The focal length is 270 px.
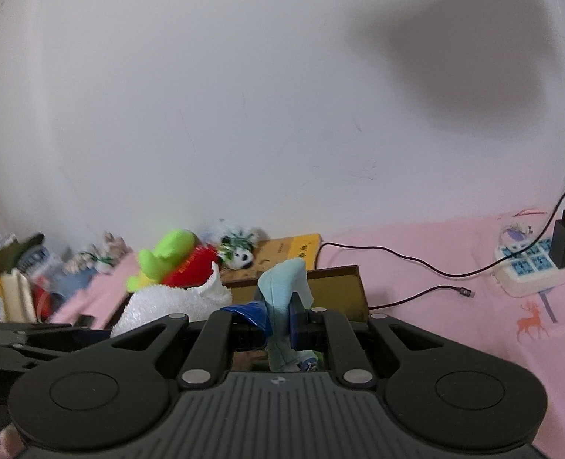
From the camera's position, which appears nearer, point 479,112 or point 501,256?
point 501,256

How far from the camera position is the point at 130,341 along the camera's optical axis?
0.226ft

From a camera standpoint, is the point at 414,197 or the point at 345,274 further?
the point at 414,197

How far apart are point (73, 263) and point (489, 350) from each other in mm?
1005

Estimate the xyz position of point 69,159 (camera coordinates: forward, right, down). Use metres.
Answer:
(0.641, -0.658, -0.217)

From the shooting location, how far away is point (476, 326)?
0.941 feet

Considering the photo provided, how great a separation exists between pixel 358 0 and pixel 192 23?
1.062 ft

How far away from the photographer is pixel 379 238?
537mm

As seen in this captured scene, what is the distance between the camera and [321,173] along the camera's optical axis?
525mm

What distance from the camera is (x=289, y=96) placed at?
465mm

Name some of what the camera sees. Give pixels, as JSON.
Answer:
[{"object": "black cable", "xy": [418, 260]}, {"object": "pale green soft toy", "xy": [283, 288]}, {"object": "power strip", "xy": [531, 266]}]

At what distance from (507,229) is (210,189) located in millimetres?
649

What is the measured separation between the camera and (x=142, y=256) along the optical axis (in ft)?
1.649

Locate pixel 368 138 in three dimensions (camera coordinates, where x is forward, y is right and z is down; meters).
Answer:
(0.472, 0.159, -0.168)

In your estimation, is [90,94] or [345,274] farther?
[90,94]

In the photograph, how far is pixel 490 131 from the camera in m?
0.398

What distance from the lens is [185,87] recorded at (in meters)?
0.490

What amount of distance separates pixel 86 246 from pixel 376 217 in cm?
93.6
